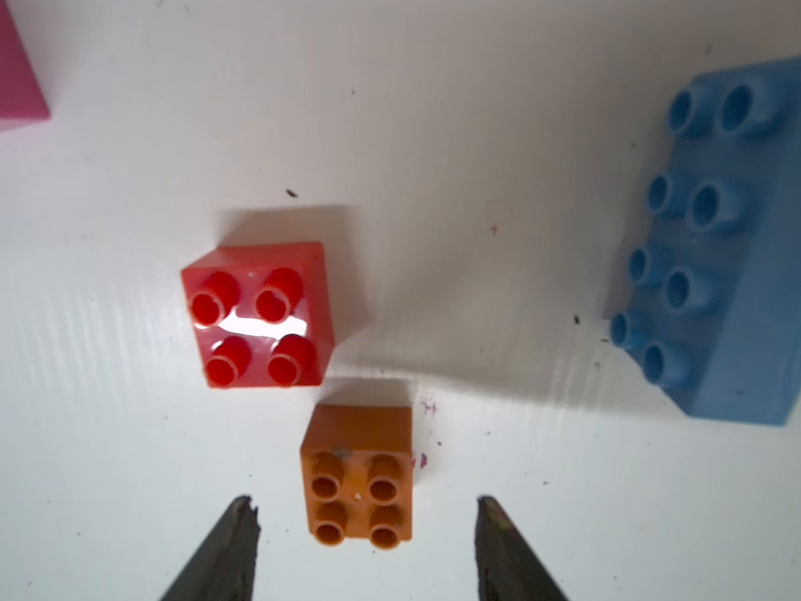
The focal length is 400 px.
Compared with the jaws, the red brick at (261, 312) is off to the left.
The move that takes the tool tip to the long blue brick at (766, 238), in its own frame, is 2.9 inches right, 2.5 inches up and 0.3 inches forward.
Laterally, the orange brick at (356, 473) lies away from the gripper tips by 0.1 inches left.
For the arm to point straight at the red brick at (261, 312), its up/down shift in the gripper's own frame is 1.7 inches up.
Looking through the camera, the red brick at (261, 312) is about 3.7 inches away.
